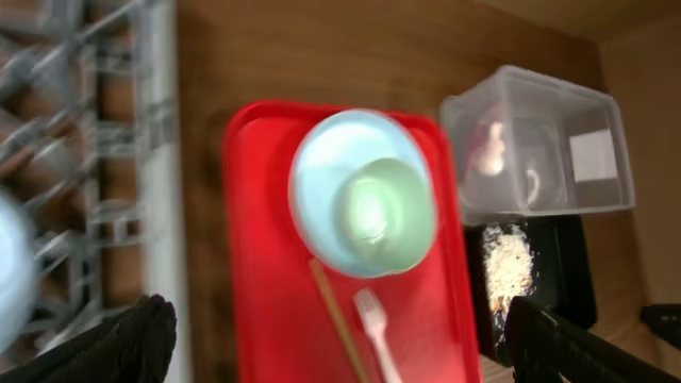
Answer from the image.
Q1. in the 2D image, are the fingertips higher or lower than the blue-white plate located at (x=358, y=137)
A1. lower

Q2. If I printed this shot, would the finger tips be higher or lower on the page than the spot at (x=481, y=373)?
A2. higher

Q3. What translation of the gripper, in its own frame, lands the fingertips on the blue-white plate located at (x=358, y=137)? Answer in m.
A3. 0.020 to the right, 0.048 down, 0.318 forward

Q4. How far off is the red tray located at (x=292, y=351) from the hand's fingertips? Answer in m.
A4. 0.272

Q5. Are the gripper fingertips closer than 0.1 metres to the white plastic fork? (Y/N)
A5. N

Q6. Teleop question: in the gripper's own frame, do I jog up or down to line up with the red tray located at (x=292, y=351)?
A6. down

